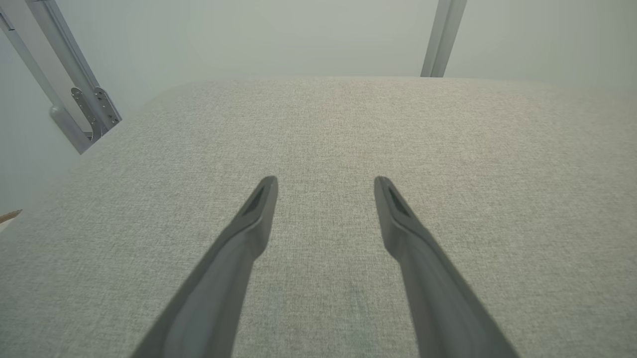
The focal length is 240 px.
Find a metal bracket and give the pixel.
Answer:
[82, 107]

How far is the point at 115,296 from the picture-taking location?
0.147m

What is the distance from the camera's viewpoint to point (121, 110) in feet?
2.572

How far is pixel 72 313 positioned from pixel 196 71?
710 millimetres

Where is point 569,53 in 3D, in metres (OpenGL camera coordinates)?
(0.718, 0.332, -0.659)

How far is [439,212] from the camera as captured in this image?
0.186 meters

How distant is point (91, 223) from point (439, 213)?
0.911 feet

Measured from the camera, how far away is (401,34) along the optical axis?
2.101 ft

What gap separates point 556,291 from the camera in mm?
145

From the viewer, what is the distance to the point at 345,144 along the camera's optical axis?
24.8cm

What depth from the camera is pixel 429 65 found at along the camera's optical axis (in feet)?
2.285

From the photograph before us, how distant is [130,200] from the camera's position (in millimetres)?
203

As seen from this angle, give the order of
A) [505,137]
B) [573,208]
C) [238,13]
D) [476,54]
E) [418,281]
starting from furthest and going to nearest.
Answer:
[476,54] → [238,13] → [505,137] → [573,208] → [418,281]

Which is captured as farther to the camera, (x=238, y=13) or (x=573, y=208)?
(x=238, y=13)

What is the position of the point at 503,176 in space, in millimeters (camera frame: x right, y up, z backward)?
(163, -7, -211)

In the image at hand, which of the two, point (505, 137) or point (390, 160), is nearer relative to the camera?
point (390, 160)

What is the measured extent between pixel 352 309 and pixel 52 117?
34.51 inches

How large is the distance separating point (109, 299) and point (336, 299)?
0.144 metres
